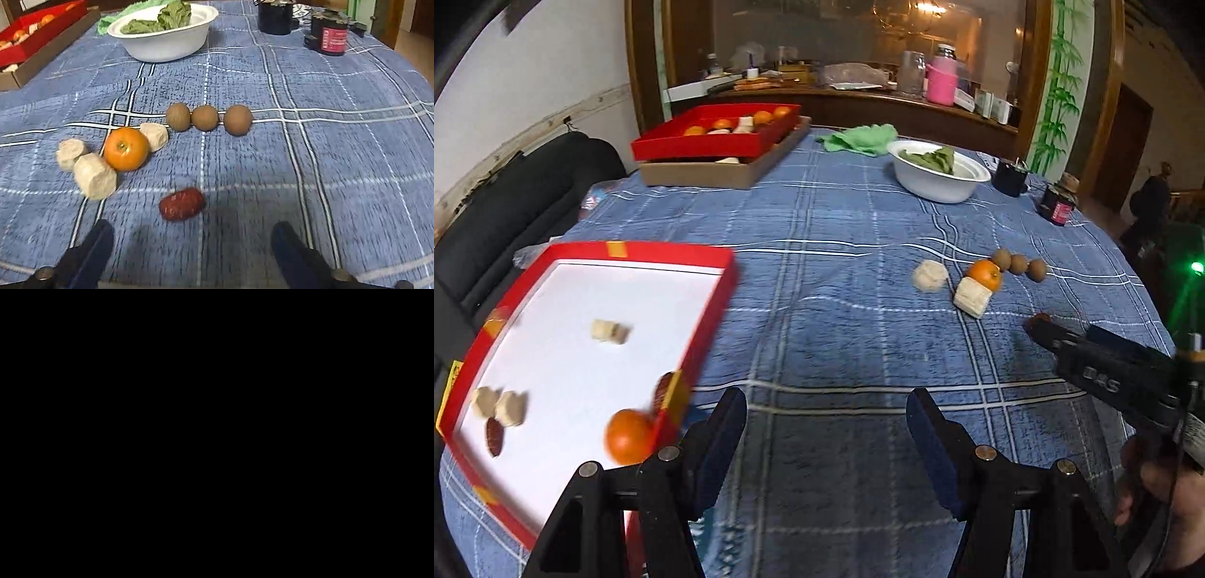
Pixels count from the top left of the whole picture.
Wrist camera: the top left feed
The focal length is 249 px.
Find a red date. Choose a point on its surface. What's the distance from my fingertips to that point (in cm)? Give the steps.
Where the fingertips would meet: at (193, 230), depth ≈ 12.9 cm
Red date: at (182, 203), depth ≈ 14.8 cm
Forward = object depth - fingertip depth = 14.8 - 12.9 = 1.9 cm
Right of the fingertips ≈ -0.7 cm
Down from the fingertips ≈ -1.2 cm
Total distance = √(forward² + right² + down²) = √(1.9² + (-0.7)² + (-1.2)²) = 2.4 cm
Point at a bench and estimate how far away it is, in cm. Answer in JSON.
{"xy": [336, 182], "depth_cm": 15.8}
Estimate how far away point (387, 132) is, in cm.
17.8
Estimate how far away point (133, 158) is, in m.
0.18
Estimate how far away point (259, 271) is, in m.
0.13
